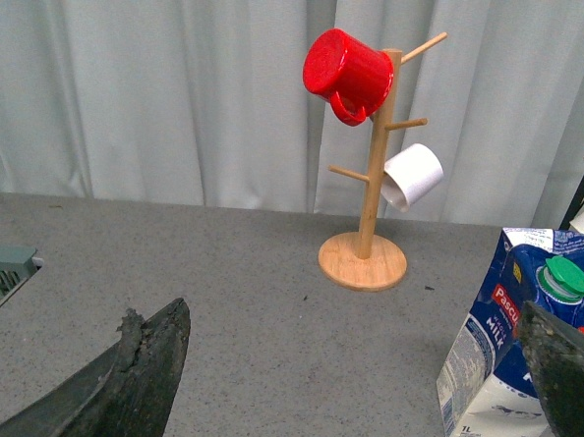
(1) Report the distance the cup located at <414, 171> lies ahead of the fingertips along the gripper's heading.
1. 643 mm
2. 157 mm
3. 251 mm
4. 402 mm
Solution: 4.
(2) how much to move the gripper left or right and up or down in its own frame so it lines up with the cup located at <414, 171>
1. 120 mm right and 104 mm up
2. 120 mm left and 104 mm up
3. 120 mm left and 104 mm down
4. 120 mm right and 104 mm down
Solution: 4.
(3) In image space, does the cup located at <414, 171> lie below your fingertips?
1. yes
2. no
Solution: 2.
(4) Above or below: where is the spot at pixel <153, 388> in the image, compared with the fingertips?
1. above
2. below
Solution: 2.
